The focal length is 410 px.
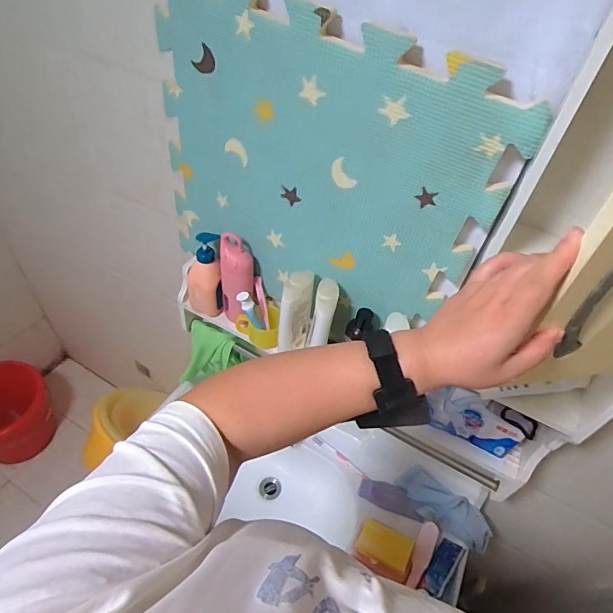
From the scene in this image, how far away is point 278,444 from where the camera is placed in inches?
13.42

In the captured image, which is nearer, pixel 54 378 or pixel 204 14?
pixel 204 14

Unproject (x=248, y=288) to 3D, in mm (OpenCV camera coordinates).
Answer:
(-119, -36, 836)

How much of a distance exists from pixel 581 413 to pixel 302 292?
47.4cm

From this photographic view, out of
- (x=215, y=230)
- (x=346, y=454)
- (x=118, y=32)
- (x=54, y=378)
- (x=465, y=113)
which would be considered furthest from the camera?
(x=54, y=378)

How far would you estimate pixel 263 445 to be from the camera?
330 millimetres

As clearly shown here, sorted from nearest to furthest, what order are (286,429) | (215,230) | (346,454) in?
(286,429) < (215,230) < (346,454)

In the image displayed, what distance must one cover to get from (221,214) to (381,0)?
45.0 cm

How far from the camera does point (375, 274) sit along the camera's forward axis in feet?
2.26

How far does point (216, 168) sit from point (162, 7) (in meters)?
0.24

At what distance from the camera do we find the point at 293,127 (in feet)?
1.95

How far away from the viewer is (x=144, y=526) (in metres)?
0.24

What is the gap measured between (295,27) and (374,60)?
0.363 feet

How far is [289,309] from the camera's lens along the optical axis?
73.3 cm

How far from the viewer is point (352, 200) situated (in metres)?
0.62

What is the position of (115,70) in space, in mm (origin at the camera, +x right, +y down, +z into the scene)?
(-316, -391, 678)

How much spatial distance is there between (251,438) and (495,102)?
0.43 metres

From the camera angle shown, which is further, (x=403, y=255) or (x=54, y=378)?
(x=54, y=378)

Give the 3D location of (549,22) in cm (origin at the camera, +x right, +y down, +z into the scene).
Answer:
(25.0, -29.2, 42.1)

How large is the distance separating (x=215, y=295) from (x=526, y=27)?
692 millimetres

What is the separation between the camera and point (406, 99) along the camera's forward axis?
490 mm

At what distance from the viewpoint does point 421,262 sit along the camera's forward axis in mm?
637

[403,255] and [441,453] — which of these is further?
[441,453]
